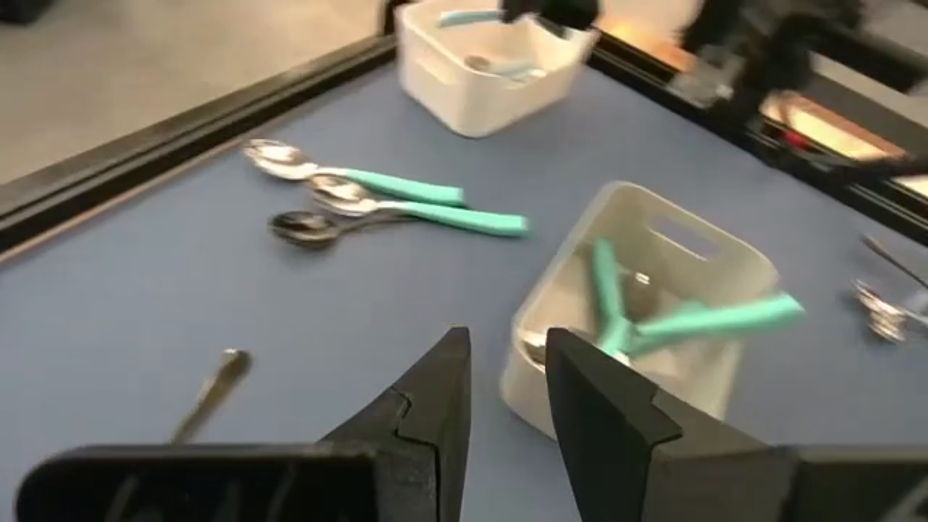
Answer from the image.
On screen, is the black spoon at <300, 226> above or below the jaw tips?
Above
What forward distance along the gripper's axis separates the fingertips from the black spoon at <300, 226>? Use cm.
About 26.1 centimetres
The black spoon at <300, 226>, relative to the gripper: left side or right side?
Left
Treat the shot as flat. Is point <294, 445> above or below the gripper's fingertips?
Below
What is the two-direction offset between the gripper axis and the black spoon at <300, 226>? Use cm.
14.3 centimetres left, 4.1 centimetres down
